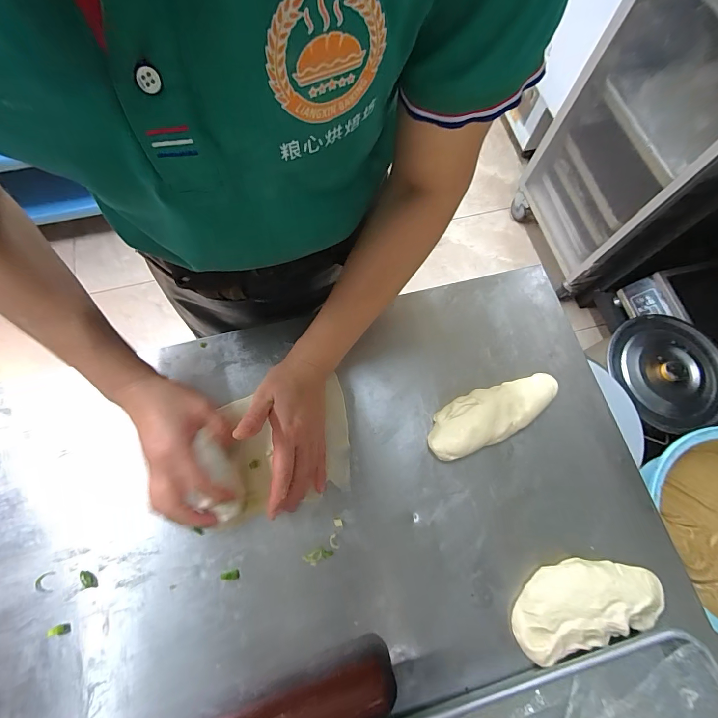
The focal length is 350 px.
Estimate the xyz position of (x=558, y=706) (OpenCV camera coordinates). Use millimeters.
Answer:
(179, 312, 319)

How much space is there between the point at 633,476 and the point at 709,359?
82.3 cm

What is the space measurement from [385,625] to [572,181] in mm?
1449

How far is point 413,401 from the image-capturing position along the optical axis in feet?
1.388

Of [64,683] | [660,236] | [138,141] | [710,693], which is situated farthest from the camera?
[660,236]

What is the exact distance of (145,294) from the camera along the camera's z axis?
139.7 cm

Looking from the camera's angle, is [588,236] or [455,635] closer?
[455,635]

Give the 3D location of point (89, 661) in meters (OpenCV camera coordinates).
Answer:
(-0.260, 0.291, 0.342)

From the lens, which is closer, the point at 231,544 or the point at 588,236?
the point at 231,544

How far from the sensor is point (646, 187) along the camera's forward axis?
99.9 centimetres

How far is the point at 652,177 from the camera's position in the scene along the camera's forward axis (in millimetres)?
975

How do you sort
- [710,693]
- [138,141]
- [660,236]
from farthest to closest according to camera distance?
1. [660,236]
2. [710,693]
3. [138,141]

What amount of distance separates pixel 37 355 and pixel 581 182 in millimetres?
2291

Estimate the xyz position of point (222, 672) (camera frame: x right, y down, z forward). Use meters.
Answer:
(-0.131, 0.301, 0.341)

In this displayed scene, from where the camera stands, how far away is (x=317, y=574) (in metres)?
0.365

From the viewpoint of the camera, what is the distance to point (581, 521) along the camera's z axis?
39.5 centimetres

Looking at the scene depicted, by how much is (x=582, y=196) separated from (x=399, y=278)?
48.47 inches

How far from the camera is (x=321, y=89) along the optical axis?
166 millimetres

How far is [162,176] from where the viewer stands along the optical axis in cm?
18.8

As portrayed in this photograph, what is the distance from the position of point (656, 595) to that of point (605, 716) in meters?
0.129

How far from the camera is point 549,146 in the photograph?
4.205 ft

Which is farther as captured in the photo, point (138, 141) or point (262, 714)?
point (262, 714)

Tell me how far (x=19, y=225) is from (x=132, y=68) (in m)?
0.263
